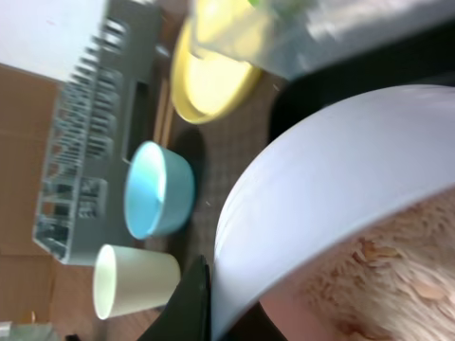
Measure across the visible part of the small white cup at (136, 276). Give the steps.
Real span ~ 6.6 cm
Edge pixels: (132, 312), (140, 249)
Span in pixels = sqrt((140 - 132)**2 + (312 - 249)**2) = 64 px
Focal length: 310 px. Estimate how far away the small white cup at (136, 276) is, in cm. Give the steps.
Depth = focal length * real span / span in pixels = 310 * 6.6 / 64 = 32.0 cm
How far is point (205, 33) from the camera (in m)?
0.21
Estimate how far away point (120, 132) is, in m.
0.52
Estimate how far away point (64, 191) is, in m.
0.89
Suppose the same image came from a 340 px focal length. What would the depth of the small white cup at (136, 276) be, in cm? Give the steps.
Depth = focal length * real span / span in pixels = 340 * 6.6 / 64 = 35.1 cm
